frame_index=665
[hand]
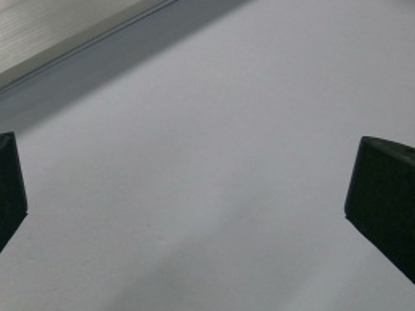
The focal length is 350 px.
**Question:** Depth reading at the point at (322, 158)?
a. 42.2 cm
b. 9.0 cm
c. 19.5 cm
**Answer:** c

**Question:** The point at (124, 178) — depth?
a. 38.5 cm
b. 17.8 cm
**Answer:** b

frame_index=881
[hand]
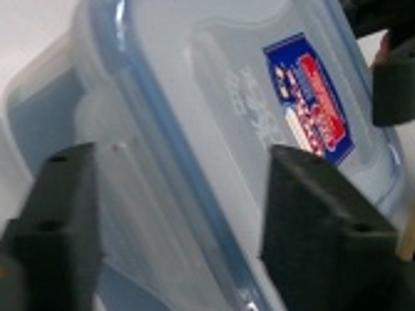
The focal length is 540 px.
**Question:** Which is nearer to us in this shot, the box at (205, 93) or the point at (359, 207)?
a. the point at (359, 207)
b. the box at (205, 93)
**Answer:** a

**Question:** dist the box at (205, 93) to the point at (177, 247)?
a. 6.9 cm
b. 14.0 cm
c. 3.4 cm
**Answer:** c

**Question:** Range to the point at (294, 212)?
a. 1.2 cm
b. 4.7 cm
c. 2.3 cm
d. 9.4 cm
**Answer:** d

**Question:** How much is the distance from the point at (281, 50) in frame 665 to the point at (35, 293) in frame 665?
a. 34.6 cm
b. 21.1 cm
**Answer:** b

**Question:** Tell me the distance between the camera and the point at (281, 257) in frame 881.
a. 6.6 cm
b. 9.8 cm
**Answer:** b

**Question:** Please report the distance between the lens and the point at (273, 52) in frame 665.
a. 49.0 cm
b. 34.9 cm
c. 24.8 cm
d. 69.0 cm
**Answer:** c

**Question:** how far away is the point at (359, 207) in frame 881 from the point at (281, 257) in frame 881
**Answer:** 2.0 cm

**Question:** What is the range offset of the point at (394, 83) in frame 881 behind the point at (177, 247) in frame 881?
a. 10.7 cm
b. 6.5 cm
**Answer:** b

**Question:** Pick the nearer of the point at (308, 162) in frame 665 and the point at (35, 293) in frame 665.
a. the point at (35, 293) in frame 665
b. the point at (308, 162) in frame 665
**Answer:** a

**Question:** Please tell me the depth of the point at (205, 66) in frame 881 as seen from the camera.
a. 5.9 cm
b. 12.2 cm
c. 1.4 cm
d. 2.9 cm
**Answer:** b

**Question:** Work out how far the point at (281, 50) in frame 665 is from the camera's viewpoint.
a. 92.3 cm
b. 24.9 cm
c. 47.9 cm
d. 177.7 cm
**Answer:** b

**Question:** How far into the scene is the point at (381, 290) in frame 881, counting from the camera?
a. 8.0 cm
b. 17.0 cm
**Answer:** a

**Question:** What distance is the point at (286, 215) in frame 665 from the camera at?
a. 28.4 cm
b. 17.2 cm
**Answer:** b

